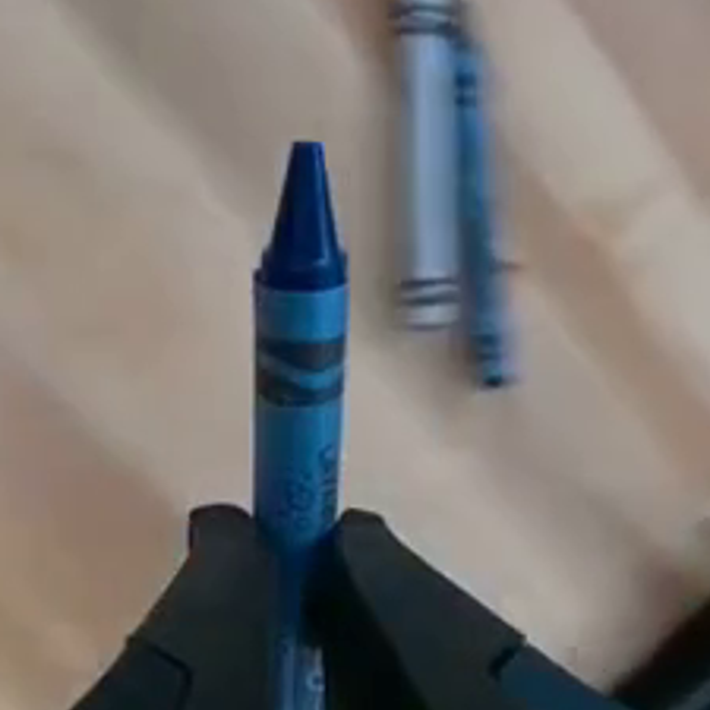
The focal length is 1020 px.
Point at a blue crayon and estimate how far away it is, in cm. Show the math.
Position in the image: (490, 332)
Edges: (460, 11), (494, 385)
Size in pixels = √((494 - 460)² + (385 - 11)²) = 376 px
Physical size ≈ 8.8 cm
Distance = focal length × physical size / size in pixels = 1020 × 8.8 / 376 = 23.9 cm
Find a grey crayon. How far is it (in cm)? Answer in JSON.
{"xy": [427, 1], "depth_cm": 21.9}
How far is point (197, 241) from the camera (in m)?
0.231
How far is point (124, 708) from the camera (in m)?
0.064
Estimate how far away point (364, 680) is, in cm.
7.9
